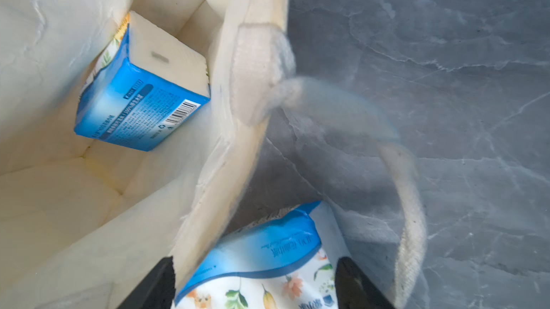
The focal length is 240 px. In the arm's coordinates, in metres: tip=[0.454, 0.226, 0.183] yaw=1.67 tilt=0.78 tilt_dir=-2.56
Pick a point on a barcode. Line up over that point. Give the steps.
Barcode: pixel (188, 107)
Where the gripper would land: (304, 238)
Offset right in the image ≈ -0.119 m
Offset up in the image ≈ 0.107 m
Image right, in the arm's axes = (cos(yaw), sin(yaw)) = (cos(1.67), sin(1.67)) = (-0.099, 0.995)
Image up, in the arm's axes = (-sin(yaw), cos(yaw)) = (-0.995, -0.099)
Move = offset right × image right + offset up × image up = -0.119 × (-0.099, 0.995) + 0.107 × (-0.995, -0.099) = (-0.095, -0.129) m
Target = tip + move = (0.454, 0.226) + (-0.095, -0.129) = (0.359, 0.097) m
Length of the move = √((-0.095)² + (-0.129)²) = 0.160 m
Lined up before moving (within 0.02 m)? 0.160 ≥ 0.02, so no
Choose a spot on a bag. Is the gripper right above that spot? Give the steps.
Bag: pixel (5, 57)
Where the gripper would land: (304, 238)
Offset right in the image ≈ -0.203 m
Offset up in the image ≈ 0.123 m
Image right, in the arm's axes = (cos(yaw), sin(yaw)) = (cos(1.67), sin(1.67)) = (-0.099, 0.995)
Image up, in the arm's axes = (-sin(yaw), cos(yaw)) = (-0.995, -0.099)
Move = offset right × image right + offset up × image up = -0.203 × (-0.099, 0.995) + 0.123 × (-0.995, -0.099) = (-0.102, -0.214) m
Target = tip + move = (0.454, 0.226) + (-0.102, -0.214) = (0.352, 0.012) m
Length of the move = √((-0.102)² + (-0.214)²) = 0.237 m
Lined up (within 0.02 m)? 0.237 ≥ 0.02, so no
